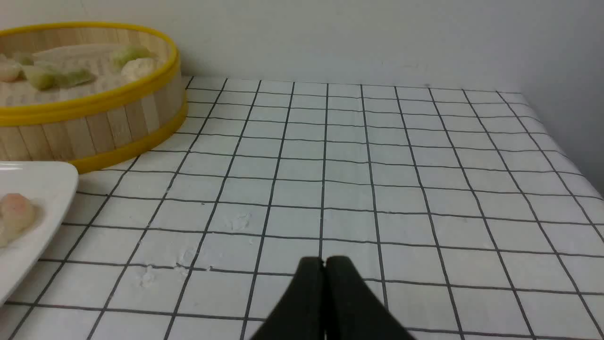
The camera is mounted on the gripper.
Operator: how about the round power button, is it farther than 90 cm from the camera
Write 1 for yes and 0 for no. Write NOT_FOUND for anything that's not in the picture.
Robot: NOT_FOUND
Operator: Give the pixel coordinates of the steamer basket. Write NOT_FOUND for anything that's not in the picture.
Robot: (94, 127)
